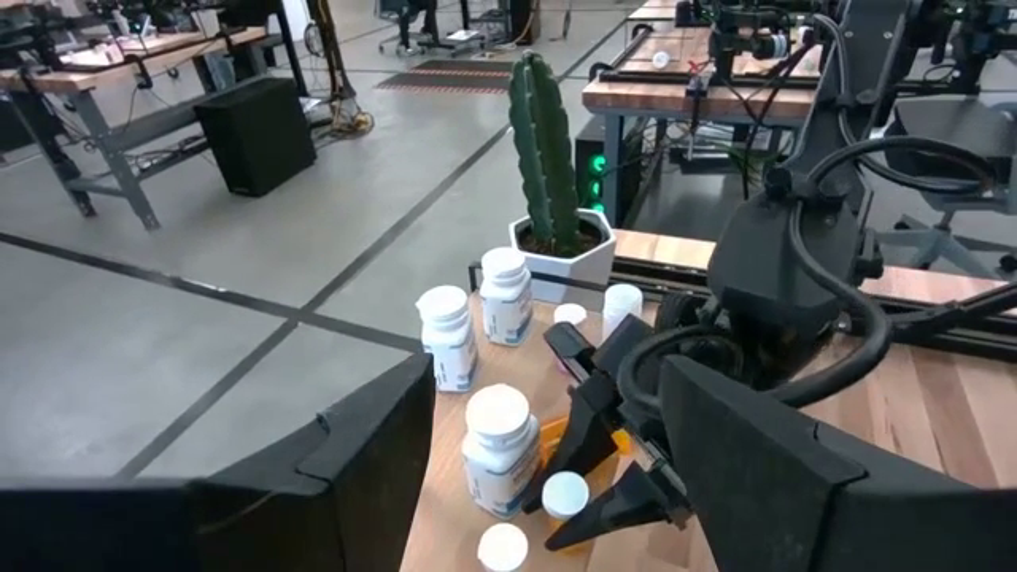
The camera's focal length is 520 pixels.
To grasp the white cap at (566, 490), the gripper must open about 0.027 m.
